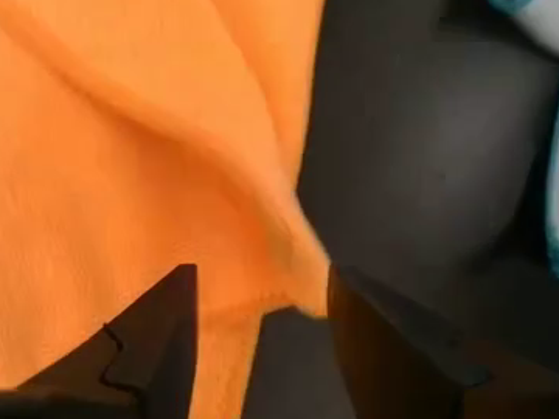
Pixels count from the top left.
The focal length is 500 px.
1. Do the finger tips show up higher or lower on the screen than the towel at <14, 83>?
lower
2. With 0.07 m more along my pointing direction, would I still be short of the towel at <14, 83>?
no
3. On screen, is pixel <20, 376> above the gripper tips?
no
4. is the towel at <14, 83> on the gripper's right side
no
